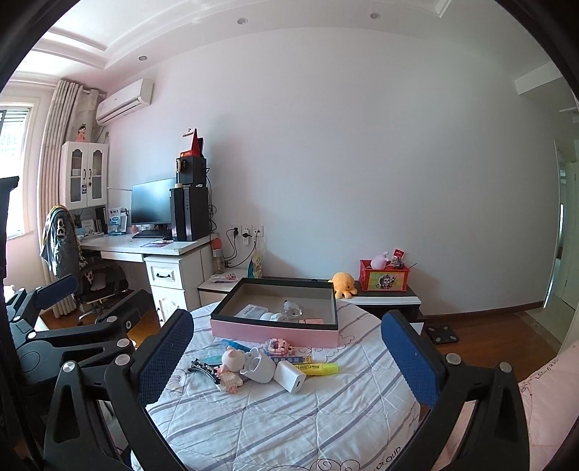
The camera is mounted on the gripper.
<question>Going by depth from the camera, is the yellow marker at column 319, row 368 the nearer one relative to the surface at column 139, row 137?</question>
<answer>Yes.</answer>
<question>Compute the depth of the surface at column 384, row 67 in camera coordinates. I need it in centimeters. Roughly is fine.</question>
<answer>135 centimeters.</answer>
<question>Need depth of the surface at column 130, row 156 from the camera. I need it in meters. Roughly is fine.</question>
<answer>1.78 meters.</answer>
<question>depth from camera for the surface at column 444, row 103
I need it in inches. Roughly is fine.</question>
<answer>52 inches.</answer>
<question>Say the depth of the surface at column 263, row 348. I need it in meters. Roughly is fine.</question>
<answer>0.41 meters.</answer>
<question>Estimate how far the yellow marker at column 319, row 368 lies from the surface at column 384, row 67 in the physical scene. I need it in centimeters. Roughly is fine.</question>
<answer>204 centimeters.</answer>
